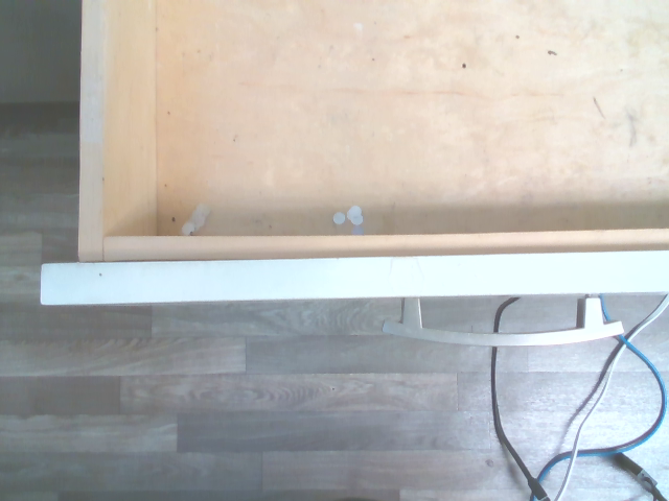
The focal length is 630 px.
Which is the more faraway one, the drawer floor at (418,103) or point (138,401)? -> Point (138,401).
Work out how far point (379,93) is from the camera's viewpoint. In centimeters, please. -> Roughly 41 centimeters from the viewpoint.
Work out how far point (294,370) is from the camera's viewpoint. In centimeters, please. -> The depth is 110 centimeters.
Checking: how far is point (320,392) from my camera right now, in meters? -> Approximately 1.10 meters.
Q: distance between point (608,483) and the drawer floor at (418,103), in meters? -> Somewhere around 0.92 meters.
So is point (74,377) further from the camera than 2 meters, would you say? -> no
